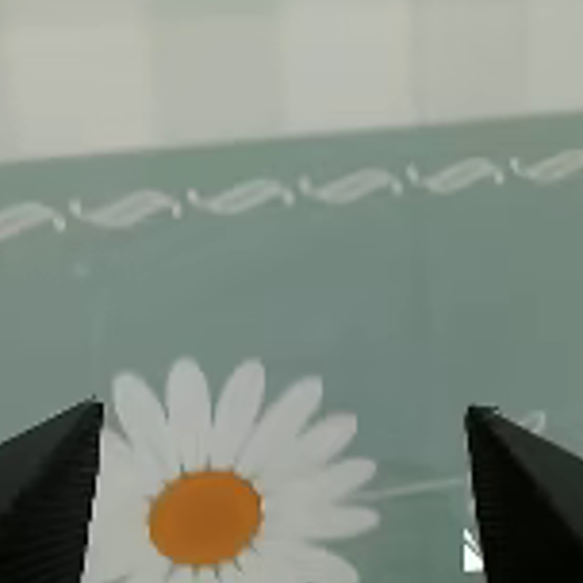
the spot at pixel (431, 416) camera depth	32 cm
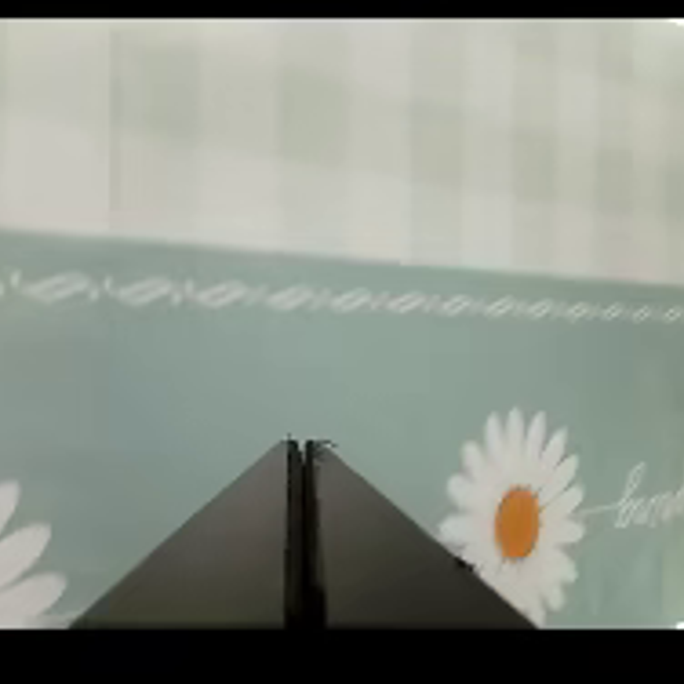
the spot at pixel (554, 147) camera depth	51 cm
